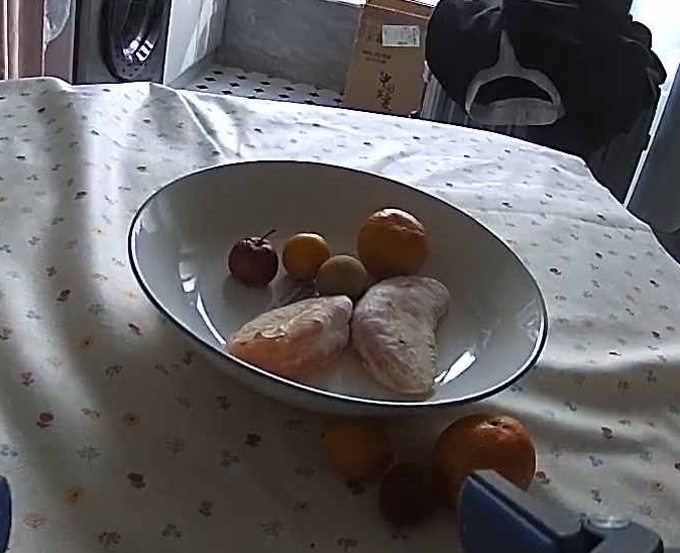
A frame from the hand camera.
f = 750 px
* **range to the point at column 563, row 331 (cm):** 42
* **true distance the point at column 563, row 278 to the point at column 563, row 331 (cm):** 6
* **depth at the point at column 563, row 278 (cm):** 48
